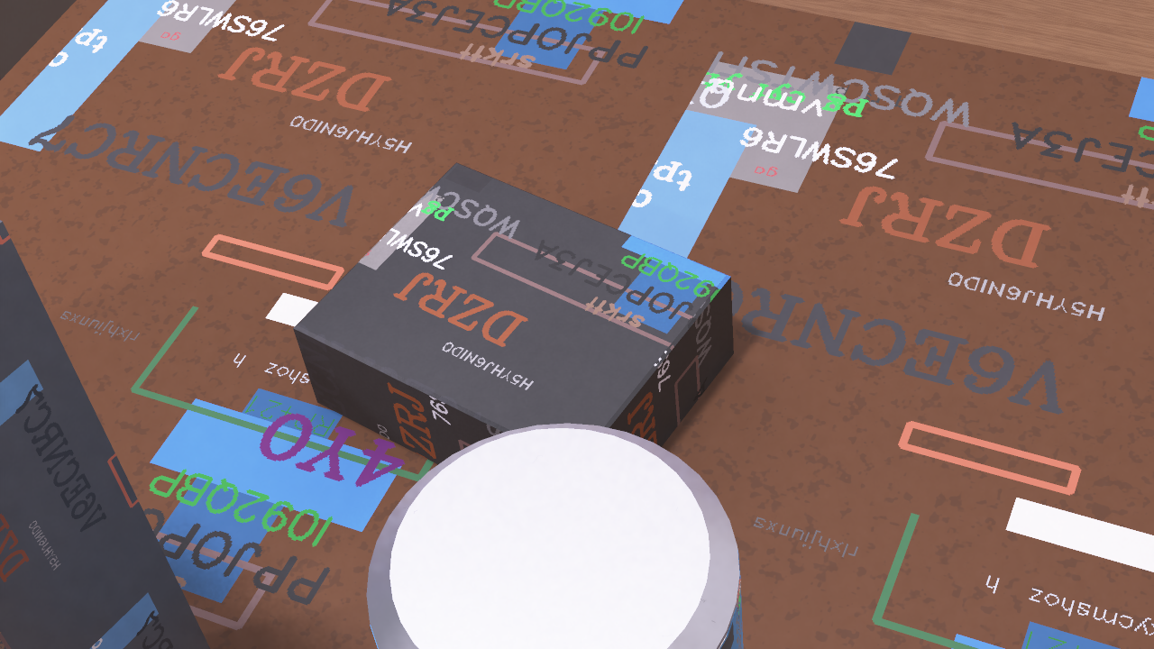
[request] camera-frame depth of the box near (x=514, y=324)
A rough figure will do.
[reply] approx. 408 millimetres
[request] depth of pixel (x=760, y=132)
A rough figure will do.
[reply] approx. 489 millimetres
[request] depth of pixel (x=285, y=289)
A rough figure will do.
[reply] approx. 465 millimetres
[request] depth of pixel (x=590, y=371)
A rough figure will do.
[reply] approx. 396 millimetres
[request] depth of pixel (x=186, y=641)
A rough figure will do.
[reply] approx. 313 millimetres
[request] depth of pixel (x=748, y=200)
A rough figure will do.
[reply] approx. 471 millimetres
